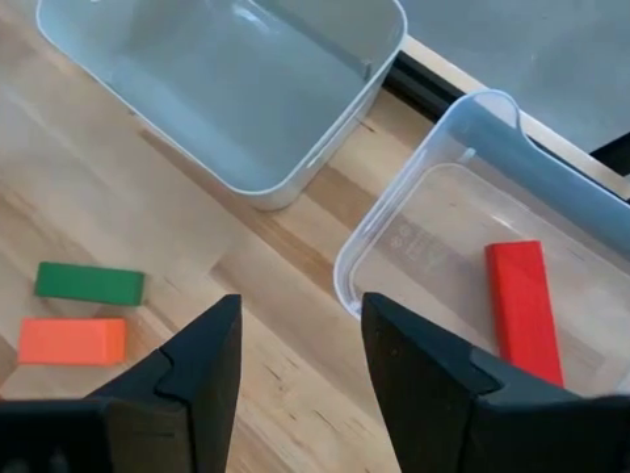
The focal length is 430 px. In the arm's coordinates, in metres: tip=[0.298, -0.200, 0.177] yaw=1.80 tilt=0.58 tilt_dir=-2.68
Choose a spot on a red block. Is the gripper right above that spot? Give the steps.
Red block: at (524, 315)
Going straight down, the gripper lands at: (320, 320)
Offset right in the image ≈ 0.125 m
Offset up in the image ≈ 0.002 m
Image right, in the arm's axes = (cos(yaw), sin(yaw)) = (cos(1.80), sin(1.80)) = (-0.227, 0.974)
Image up, in the arm's axes = (-sin(yaw), cos(yaw)) = (-0.974, -0.227)
Move = offset right × image right + offset up × image up = 0.125 × (-0.227, 0.974) + 0.002 × (-0.974, -0.227) = (-0.030, 0.121) m
Target = tip + move = (0.298, -0.200) + (-0.030, 0.121) = (0.268, -0.079) m
Length of the move = √((-0.030)² + 0.121²) = 0.125 m
Lined up (within 0.02 m)? 0.125 ≥ 0.02, so no
